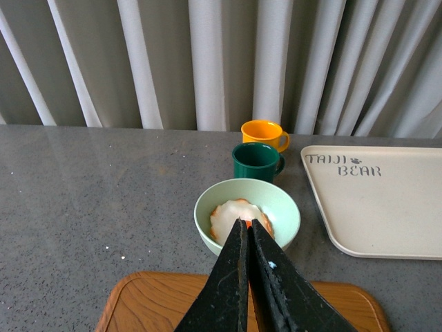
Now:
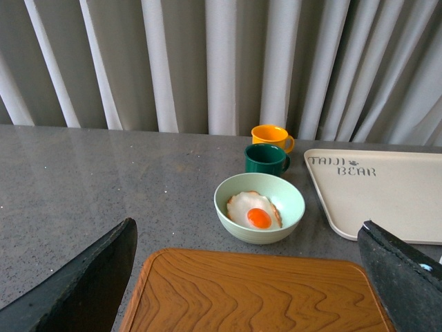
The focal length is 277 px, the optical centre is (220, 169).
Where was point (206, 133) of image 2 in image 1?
[194, 128]
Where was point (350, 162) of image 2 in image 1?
[352, 160]
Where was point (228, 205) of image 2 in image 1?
[211, 217]
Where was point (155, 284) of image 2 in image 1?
[121, 321]
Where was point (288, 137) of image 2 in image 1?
[282, 133]
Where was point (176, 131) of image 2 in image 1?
[160, 128]
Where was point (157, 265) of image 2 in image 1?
[126, 295]
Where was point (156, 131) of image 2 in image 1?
[139, 127]
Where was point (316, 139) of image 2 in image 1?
[315, 133]
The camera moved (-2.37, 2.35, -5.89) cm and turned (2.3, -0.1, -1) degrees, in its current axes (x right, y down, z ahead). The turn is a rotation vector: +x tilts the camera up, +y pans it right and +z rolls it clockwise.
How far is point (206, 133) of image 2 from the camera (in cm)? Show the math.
Same point in image 1: (194, 128)
Lens distortion: small
Without the rotation = (194, 128) rotated by (-2.3, 0.1, 1) degrees = (195, 139)
Disparity in x = 195 - 206 = -11 px
Pixels from centre = 195 - 220 = -25 px
Depth = (focal length * move right - pixels from centre * move ahead) / disparity = (277 * (-2.37) - (-25) * (-5.89)) / (-11) = (-656.49 - 147.25) / (-11) = -803.74 / (-11) = 73.1 cm
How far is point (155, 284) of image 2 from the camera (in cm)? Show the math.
Same point in image 1: (121, 321)
Lens distortion: small
Without the rotation = (121, 321) rotated by (-2.3, 0.1, 1) degrees = (116, 334)
Disparity in y = 334 - 284 = 50 px
Pixels from centre = 334 - 169 = 165 px
Depth = (focal length * move down - pixels from centre * move ahead) / disparity = (277 * 2.35 - 165 * (-5.89)) / 50 = (650.95 - (-971.85)) / 50 = 1622.8 / 50 = 32.5 cm
